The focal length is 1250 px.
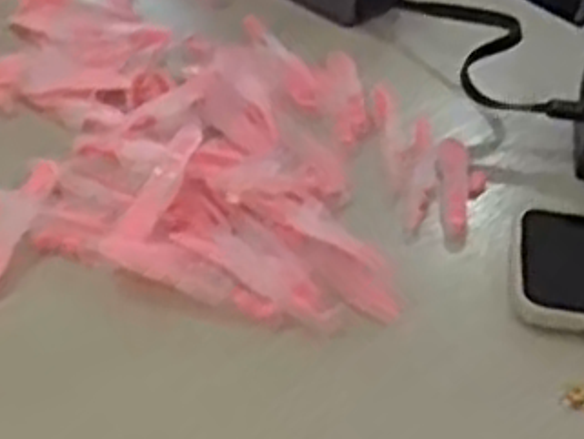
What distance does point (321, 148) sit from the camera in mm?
579

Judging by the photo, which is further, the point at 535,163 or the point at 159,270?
the point at 535,163

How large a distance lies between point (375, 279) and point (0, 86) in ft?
0.709

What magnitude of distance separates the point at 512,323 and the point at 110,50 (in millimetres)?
250

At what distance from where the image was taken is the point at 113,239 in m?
0.508

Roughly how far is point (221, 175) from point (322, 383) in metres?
0.116

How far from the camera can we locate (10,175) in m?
0.547

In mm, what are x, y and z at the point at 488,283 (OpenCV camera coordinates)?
(82, 27, 518)

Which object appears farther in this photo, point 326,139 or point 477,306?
point 326,139

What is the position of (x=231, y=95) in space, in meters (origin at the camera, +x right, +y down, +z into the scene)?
(-0.029, -0.059, 0.595)

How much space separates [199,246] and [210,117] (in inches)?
3.96

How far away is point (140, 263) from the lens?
1.640 ft

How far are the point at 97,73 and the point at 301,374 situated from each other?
20.7cm

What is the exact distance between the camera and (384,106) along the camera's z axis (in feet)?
1.941

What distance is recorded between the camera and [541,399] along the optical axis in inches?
18.50

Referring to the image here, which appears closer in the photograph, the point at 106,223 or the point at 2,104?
the point at 106,223

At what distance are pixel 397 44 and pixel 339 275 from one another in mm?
202

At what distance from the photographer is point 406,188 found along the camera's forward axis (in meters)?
0.558

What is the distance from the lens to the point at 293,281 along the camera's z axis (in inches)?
19.55

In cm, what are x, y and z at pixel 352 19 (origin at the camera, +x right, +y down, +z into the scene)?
(3.2, -10.8, 67.4)

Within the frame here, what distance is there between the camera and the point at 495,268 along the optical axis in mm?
522
